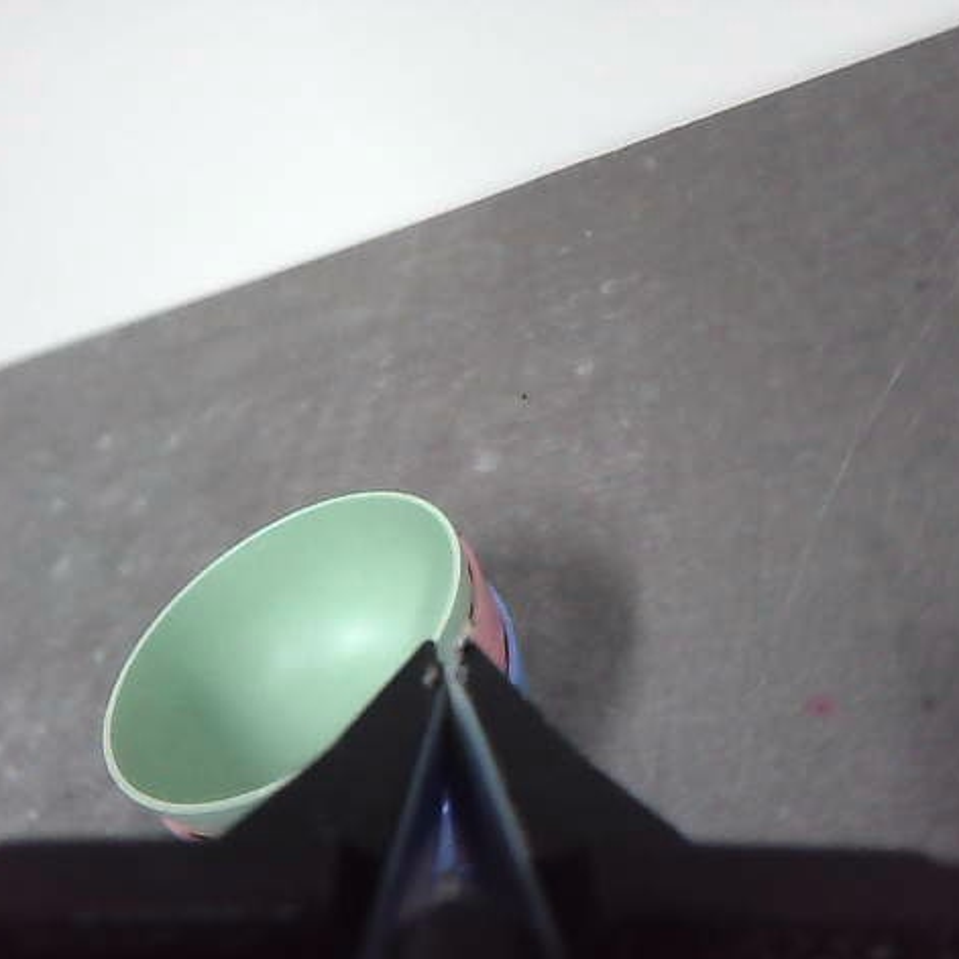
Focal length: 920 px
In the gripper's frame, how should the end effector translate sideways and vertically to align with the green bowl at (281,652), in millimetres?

left by 70 millimeters and down by 135 millimeters

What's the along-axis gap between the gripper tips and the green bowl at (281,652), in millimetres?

223 millimeters

